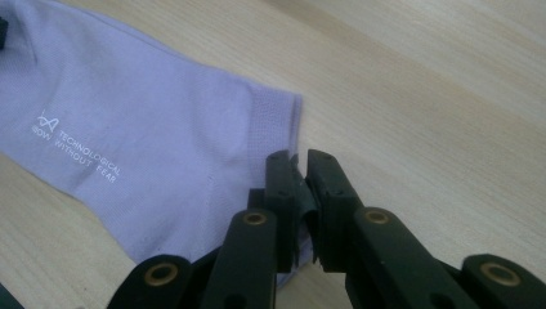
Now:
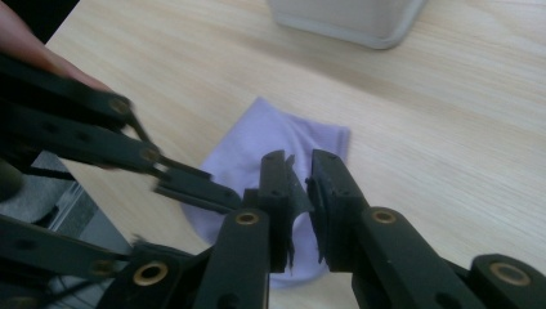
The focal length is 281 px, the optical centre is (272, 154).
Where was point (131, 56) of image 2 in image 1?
out of view
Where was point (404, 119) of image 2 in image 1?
[329, 58]
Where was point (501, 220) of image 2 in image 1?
[415, 177]
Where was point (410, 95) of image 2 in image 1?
[338, 33]
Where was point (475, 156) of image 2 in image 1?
[398, 107]
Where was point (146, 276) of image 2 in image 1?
on the gripper
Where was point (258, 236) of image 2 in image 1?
on the gripper
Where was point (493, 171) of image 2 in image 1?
[414, 125]
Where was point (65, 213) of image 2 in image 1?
out of view
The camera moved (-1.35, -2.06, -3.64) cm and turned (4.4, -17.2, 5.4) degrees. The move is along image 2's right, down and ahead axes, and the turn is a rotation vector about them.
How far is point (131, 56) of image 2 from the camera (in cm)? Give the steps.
In image 1: out of view, so can't triangulate
Depth ≈ 28.0 cm
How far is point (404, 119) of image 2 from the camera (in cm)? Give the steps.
In image 1: (329, 58)
Lens distortion: small
With the camera's turn undone = (329, 58) rotated by (-4.4, 17.2, -5.4) degrees = (413, 63)
Disparity in y = 63 − 119 = -56 px
Pixels from centre = 63 − 154 = -91 px
Depth = (focal length × move down − pixels from centre × move ahead) / disparity = (281 × (-2.06) − (-91) × (-3.64)) / (-56) = (-578.86 − 331.24) / (-56) = -910.1 / (-56) = 16.3 cm
